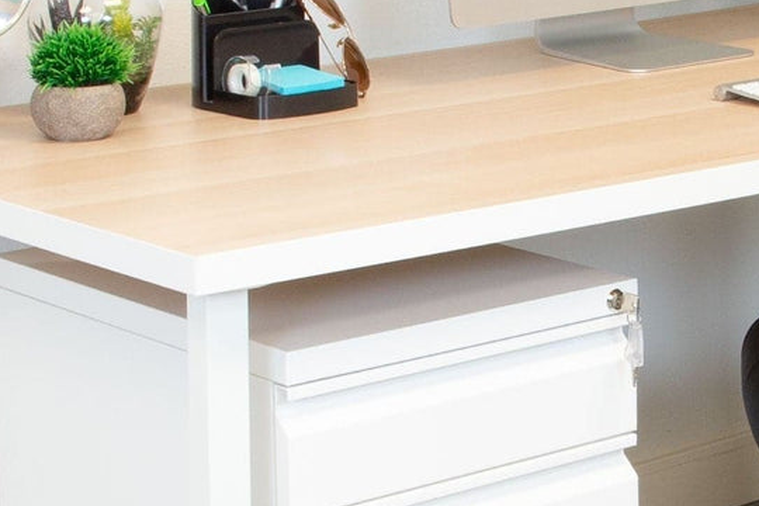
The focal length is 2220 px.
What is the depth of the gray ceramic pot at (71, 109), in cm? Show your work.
Edge pixels: (31, 114), (125, 111)
Real span ≈ 9.5 cm
Span in pixels = √((125 - 31)² + (114 - 111)²) = 94 px
Depth = focal length · real span / span in pixels = 2220 · 9.5 / 94 = 224.4 cm
